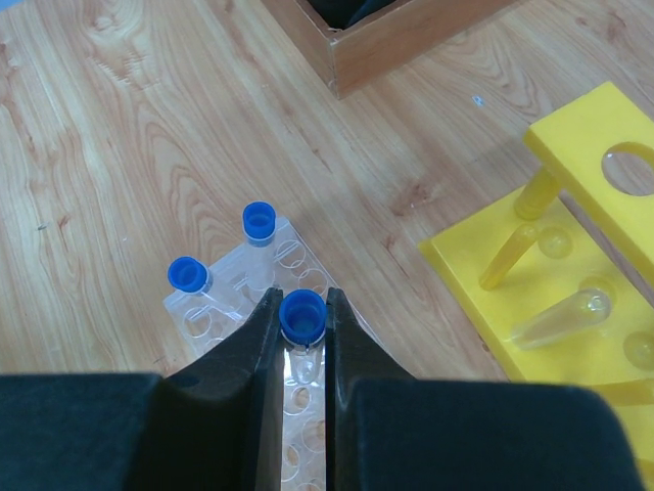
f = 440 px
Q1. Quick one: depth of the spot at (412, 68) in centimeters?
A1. ~29.2 centimeters

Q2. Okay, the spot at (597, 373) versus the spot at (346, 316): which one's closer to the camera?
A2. the spot at (346, 316)

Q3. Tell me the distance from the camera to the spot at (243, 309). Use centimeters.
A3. ~24.5 centimeters

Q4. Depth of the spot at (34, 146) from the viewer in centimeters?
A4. ~30.4 centimeters

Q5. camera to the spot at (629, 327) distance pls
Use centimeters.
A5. ~20.9 centimeters

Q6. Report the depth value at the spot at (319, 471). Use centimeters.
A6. ~21.5 centimeters

